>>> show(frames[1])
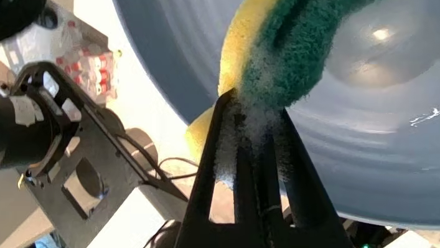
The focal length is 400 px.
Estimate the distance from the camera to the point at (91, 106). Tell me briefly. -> It's 0.475 meters away.
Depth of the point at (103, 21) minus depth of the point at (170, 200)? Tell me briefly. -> I'd say -0.086 meters.
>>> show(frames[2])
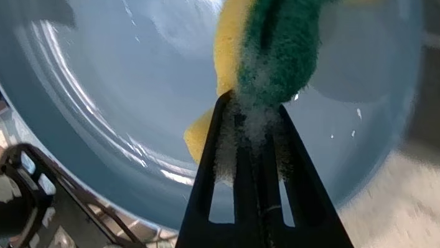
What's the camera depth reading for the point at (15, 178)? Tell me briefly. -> That's 0.525 meters.
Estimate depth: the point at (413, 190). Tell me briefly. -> I'd say 0.222 meters.
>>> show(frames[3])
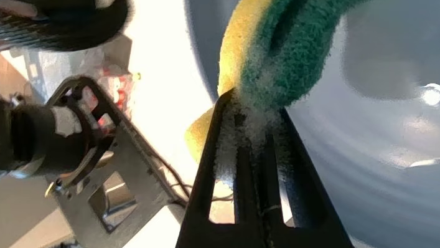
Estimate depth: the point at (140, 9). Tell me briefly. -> Somewhere near 0.369 meters.
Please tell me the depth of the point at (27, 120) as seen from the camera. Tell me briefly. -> Estimated at 0.426 meters.
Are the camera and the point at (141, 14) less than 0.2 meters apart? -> No.
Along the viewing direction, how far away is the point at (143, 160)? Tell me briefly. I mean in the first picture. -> 0.462 meters or so.
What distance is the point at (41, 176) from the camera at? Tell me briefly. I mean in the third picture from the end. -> Maybe 0.501 meters.
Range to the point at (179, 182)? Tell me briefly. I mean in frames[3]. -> 0.446 meters or so.
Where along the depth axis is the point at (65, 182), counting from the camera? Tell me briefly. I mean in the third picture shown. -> Its depth is about 0.497 meters.
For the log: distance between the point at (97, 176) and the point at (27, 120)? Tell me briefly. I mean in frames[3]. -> Just about 0.113 meters.
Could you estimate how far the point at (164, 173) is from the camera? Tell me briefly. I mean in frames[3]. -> The depth is 0.464 meters.
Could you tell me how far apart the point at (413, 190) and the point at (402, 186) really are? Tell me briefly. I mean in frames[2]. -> Best guess: 0.005 meters.
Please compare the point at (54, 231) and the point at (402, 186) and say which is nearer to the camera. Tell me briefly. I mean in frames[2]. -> The point at (402, 186) is closer to the camera.
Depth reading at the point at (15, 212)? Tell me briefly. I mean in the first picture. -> Depth: 1.504 meters.
